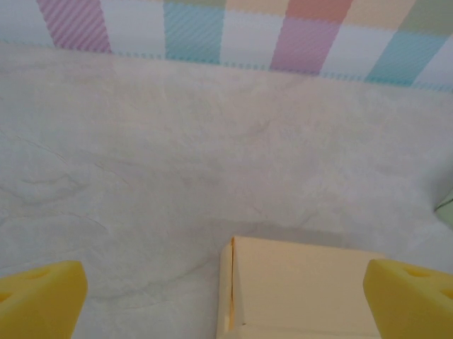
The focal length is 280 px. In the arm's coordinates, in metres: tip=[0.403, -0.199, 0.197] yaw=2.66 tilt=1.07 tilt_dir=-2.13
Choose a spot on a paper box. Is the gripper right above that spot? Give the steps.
Paper box: at (284, 289)
Where the gripper would land: (194, 329)
Error right in the image ~ 0.056 m
Error up in the image ~ 0.018 m
Image right, in the arm's axes = (cos(yaw), sin(yaw)) = (cos(2.66), sin(2.66)) = (-0.886, 0.463)
Image up, in the arm's axes = (-sin(yaw), cos(yaw)) = (-0.463, -0.886)
Move = error right * image right + error up * image up = 0.056 * (-0.886, 0.463) + 0.018 * (-0.463, -0.886) = (-0.058, 0.010) m
Target = tip + move = (0.403, -0.199) + (-0.058, 0.010) = (0.345, -0.189) m
Length of the move = sqrt((-0.058)**2 + 0.010**2) = 0.059 m
Lined up (within 0.02 m)? 0.059 >= 0.02, so no
